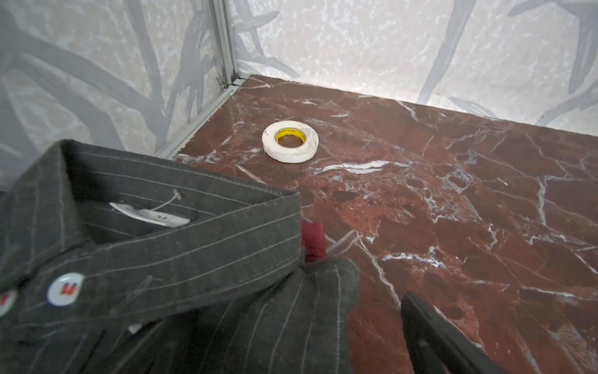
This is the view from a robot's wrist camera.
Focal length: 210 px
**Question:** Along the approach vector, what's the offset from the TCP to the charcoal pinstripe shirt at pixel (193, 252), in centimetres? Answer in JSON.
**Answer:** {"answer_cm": 0.8}

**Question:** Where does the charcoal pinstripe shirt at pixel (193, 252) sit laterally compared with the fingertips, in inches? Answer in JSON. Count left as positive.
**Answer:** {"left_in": 1.7}

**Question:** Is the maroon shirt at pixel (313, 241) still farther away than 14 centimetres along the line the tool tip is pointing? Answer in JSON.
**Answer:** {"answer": false}

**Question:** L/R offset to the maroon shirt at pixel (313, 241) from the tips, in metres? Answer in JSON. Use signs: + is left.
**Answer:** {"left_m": -0.013}

